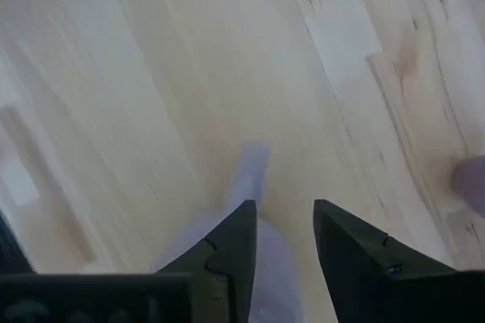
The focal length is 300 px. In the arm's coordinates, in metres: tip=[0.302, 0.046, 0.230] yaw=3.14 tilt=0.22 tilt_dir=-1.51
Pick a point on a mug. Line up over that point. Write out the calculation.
Mug: pixel (254, 179)
Spot straight below the gripper: (274, 166)
Offset right in the image: about -0.013 m
Offset up in the image: about -0.009 m
Image right, in the arm's axes = (cos(yaw), sin(yaw)) = (cos(3.14), sin(3.14)) = (-1.000, 0.002)
Image up, in the arm's axes = (-sin(yaw), cos(yaw)) = (-0.002, -1.000)
Move = offset right * image right + offset up * image up = -0.013 * (-1.000, 0.002) + (-0.009) * (-0.002, -1.000) = (0.013, 0.009) m
Goal = tip + move = (0.302, 0.046) + (0.013, 0.009) = (0.315, 0.055) m
Length of the move = sqrt(0.013^2 + 0.009^2) = 0.016 m
Already lined up (within 0.02 m)? 0.016 < 0.02, so yes
